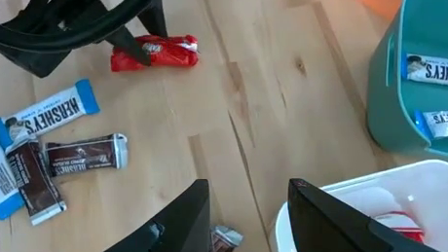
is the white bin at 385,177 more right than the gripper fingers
Yes
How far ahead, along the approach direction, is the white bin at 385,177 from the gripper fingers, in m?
0.105 m from the fingertips.
